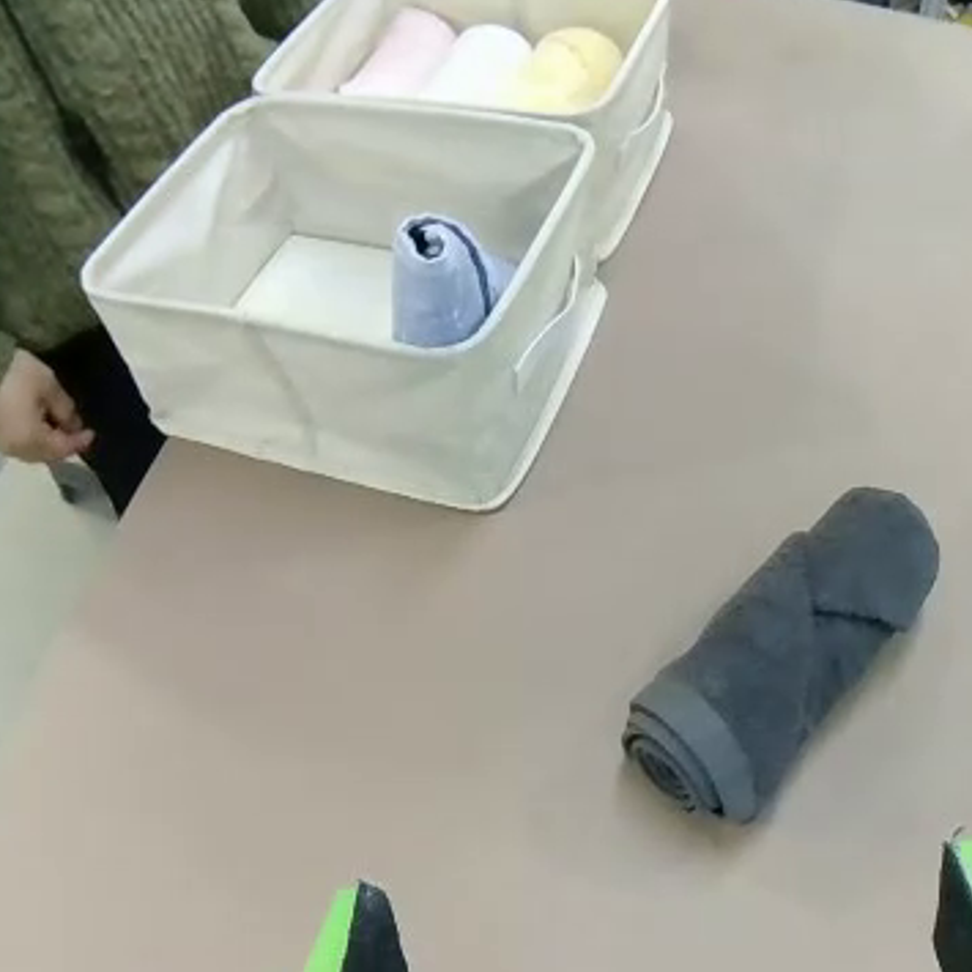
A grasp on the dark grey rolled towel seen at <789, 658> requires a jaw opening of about 8 centimeters.
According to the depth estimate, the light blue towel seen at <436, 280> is 46 centimeters from the camera.
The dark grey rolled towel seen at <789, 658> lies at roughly 47 centimeters from the camera.
